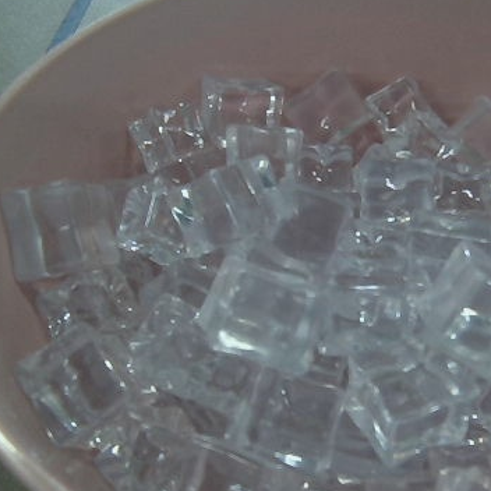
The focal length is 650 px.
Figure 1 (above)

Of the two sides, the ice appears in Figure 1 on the left.
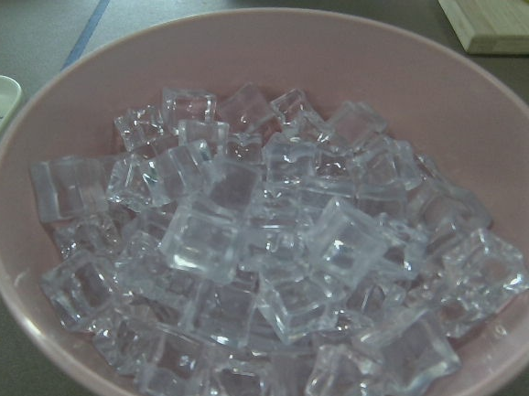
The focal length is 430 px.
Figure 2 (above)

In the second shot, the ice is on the left.
